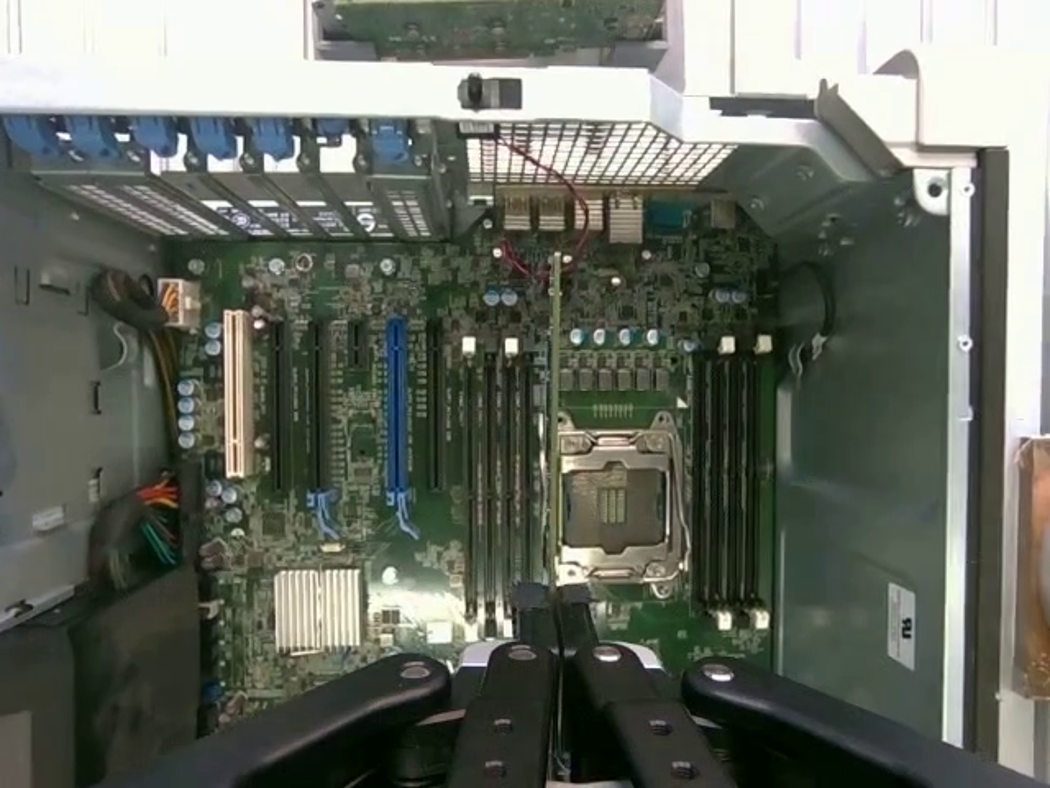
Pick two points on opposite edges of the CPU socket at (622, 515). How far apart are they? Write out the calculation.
True size ≈ 8.2 cm
Endpoints: (622, 430), (622, 581)
Apparent size = 581 - 430 = 151 px
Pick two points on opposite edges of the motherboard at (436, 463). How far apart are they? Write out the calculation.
True size ≈ 30.5 cm
Endpoints: (207, 483), (773, 436)
Apparent size = √((773 - 207)² + (483 - 436)²) = 568 px
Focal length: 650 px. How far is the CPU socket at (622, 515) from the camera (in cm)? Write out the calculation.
Depth = focal length · true size / apparent size = 650 · 8.2 / 151 = 35.3 cm
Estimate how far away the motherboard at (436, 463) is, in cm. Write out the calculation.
Depth = focal length · true size / apparent size = 650 · 30.5 / 568 = 34.9 cm
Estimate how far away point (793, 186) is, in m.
0.254
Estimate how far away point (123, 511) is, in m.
0.280
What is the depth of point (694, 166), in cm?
28.6
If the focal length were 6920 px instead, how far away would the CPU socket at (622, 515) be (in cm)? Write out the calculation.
Depth = focal length · true size / apparent size = 6920 · 8.2 / 151 = 375.8 cm
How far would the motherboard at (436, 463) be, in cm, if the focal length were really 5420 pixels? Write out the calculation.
Depth = focal length · true size / apparent size = 5420 · 30.5 / 568 = 291.0 cm
